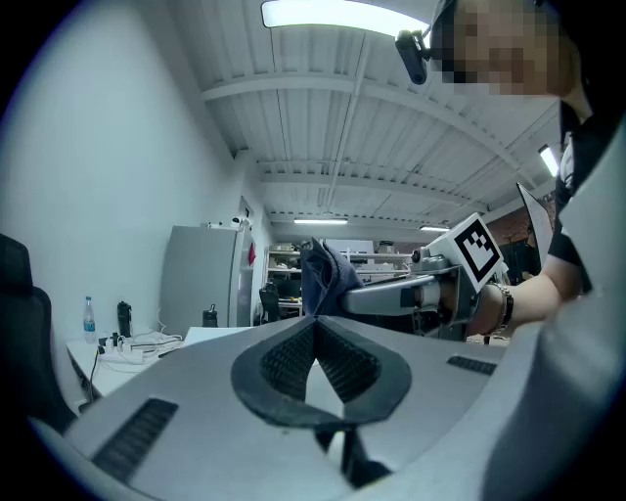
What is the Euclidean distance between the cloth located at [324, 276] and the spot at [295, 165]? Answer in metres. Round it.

2.44 metres

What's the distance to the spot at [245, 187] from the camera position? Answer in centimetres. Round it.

177 centimetres

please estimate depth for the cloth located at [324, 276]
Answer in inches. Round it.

6 inches

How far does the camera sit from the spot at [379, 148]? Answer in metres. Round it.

1.74 metres

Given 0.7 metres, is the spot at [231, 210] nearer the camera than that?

No

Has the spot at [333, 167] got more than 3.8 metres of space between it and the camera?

No

